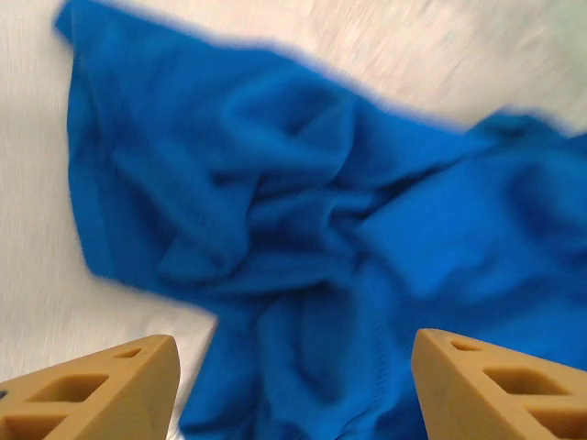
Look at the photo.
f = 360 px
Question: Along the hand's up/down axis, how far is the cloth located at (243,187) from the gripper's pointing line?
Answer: 1.3 cm up

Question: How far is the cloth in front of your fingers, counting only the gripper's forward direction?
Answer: 8.1 cm

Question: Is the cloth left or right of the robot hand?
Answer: left

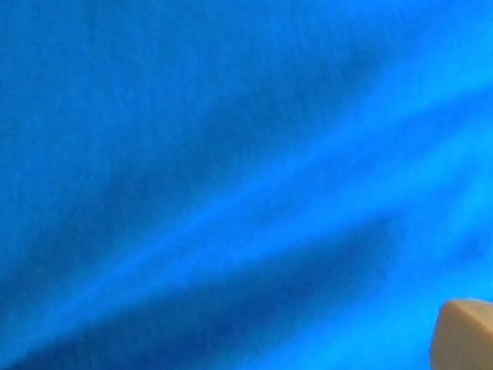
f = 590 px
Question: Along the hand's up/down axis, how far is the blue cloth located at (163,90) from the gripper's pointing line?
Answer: 2.5 cm up

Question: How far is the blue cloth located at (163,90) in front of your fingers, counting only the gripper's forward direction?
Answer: 3.8 cm

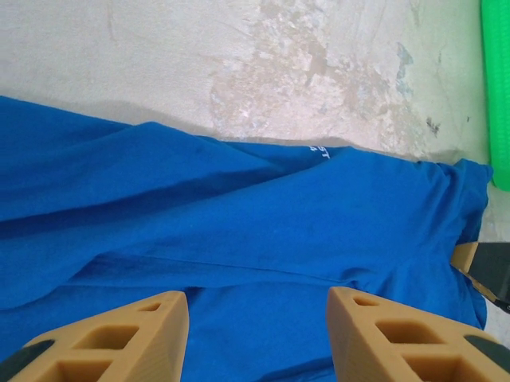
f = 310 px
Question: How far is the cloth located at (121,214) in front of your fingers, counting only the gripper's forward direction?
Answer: 7.6 cm

